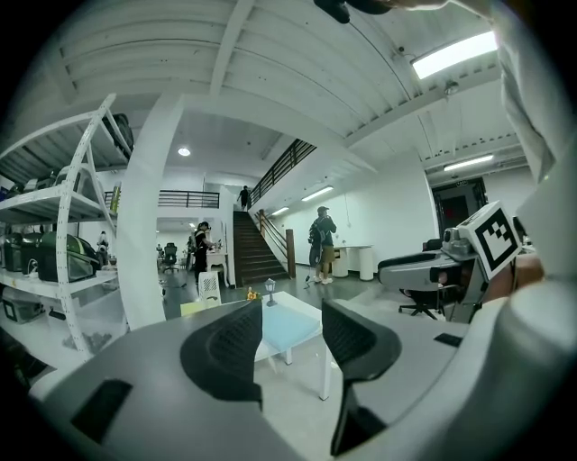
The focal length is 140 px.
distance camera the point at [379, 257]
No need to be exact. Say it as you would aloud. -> two hundred sixty-nine centimetres
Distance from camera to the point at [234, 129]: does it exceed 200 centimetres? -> yes
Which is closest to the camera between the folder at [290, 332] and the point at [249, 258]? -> the folder at [290, 332]
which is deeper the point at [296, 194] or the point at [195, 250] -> the point at [296, 194]
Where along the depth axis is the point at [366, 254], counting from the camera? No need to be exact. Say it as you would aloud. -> two hundred fifty-six centimetres
